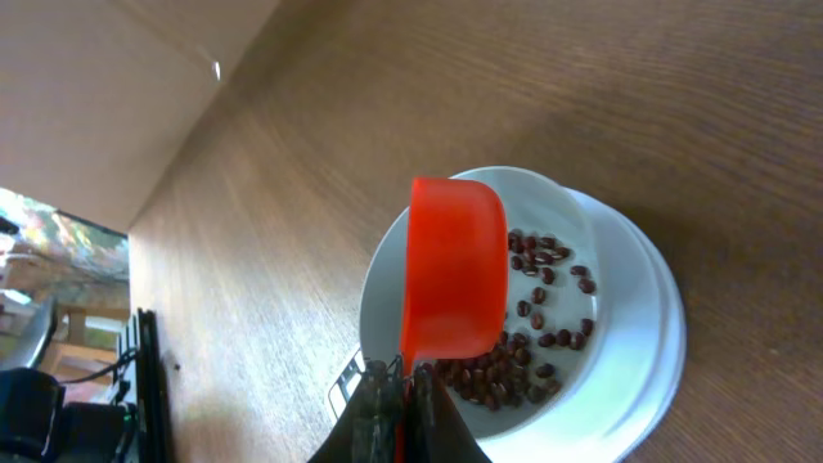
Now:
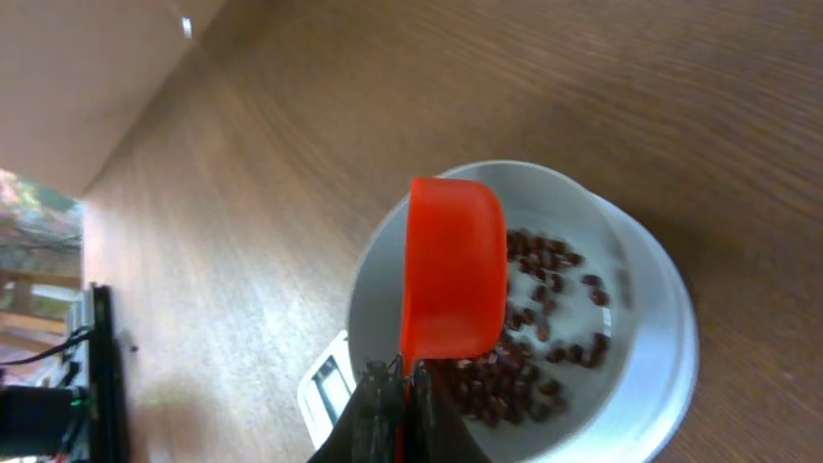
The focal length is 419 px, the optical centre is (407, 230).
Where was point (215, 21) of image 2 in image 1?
[242, 62]
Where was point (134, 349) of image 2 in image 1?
[177, 367]
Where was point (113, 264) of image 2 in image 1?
[157, 290]
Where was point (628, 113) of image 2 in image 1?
[616, 117]
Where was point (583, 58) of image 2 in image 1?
[573, 69]
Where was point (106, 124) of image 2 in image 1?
[147, 162]
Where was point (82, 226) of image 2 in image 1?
[129, 260]
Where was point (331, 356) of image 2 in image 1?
[352, 361]
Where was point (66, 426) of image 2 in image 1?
[118, 439]
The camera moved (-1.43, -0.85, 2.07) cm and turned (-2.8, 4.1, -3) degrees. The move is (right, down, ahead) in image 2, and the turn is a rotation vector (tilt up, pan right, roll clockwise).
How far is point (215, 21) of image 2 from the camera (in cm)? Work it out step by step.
Match in image 1: (242, 62)
Lens distortion: small
Without the rotation = (242, 62) rotated by (2.8, -4.1, 3) degrees = (212, 22)
Shift in x = 212 − 215 = -3 px, too small to triangulate
Depth ≈ 75.9 cm
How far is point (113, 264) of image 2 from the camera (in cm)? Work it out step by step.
Match in image 1: (157, 290)
Lens distortion: small
Without the rotation = (157, 290) rotated by (2.8, -4.1, 3) degrees = (113, 257)
Shift in y = 257 − 264 = -7 px, too small to triangulate
Depth ≈ 59.5 cm
